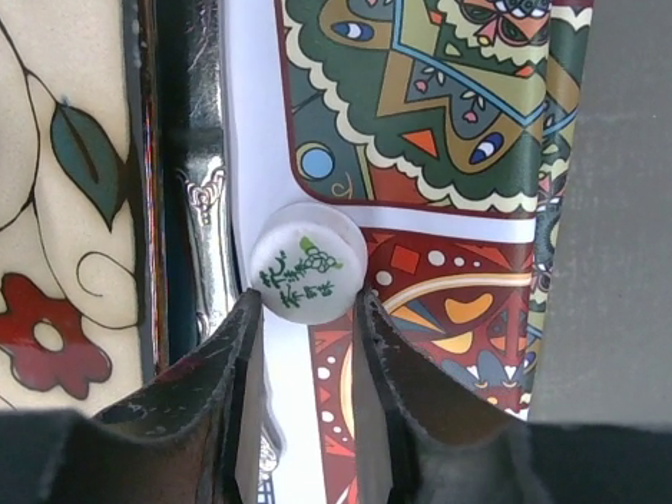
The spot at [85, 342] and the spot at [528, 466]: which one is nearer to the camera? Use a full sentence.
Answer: From the camera's viewpoint, the closer of the spot at [85, 342] and the spot at [528, 466] is the spot at [528, 466].
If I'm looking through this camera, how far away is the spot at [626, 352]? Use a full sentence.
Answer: Seen from the camera, the spot at [626, 352] lies at a depth of 0.161 m.
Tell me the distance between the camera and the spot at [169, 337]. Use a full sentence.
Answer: The range from the camera to the spot at [169, 337] is 0.148 m.
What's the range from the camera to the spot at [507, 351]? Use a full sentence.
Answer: The spot at [507, 351] sits 0.143 m from the camera.
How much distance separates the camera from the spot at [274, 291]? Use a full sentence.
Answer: The spot at [274, 291] has a depth from the camera of 0.139 m.
